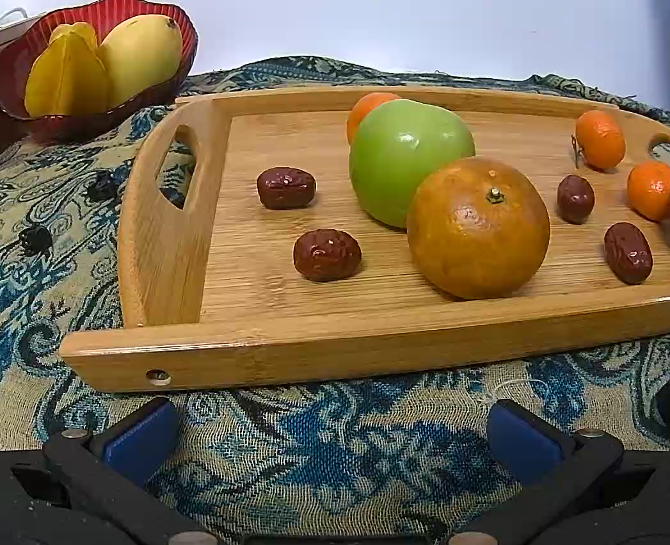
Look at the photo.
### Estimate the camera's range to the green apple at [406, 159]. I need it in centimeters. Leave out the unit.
19.7

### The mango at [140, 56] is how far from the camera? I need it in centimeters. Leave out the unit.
36.9

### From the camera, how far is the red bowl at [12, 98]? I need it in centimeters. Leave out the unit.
37.1

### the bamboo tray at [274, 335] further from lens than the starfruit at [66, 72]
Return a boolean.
false

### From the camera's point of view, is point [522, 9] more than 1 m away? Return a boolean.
false

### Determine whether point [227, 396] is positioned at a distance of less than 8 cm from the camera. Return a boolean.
false

